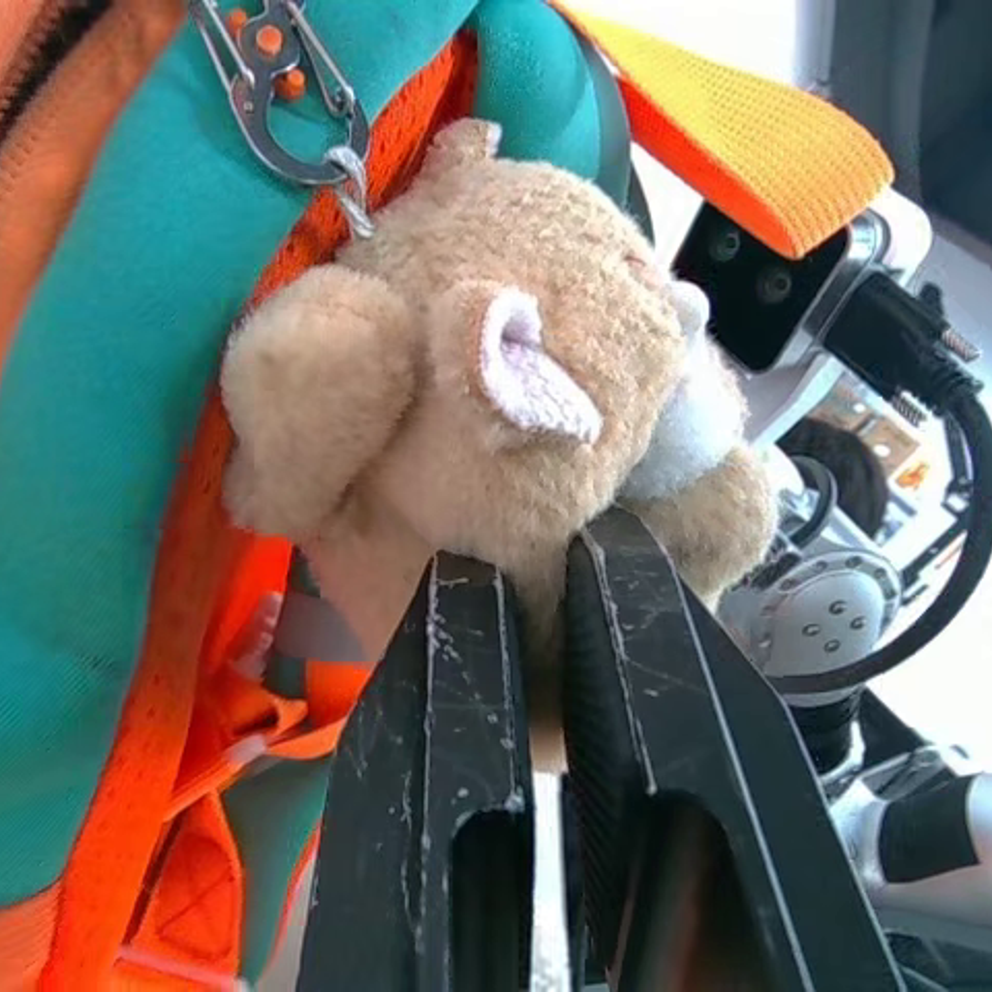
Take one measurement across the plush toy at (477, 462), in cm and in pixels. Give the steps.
Real size ≈ 5.8 cm
Opposite edges: (332, 602), (670, 279)
Size in pixels = √((670 - 332)² + (602 - 279)²) = 468 px
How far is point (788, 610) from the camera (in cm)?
26.7
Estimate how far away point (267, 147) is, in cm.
9.1
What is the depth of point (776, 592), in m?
0.265
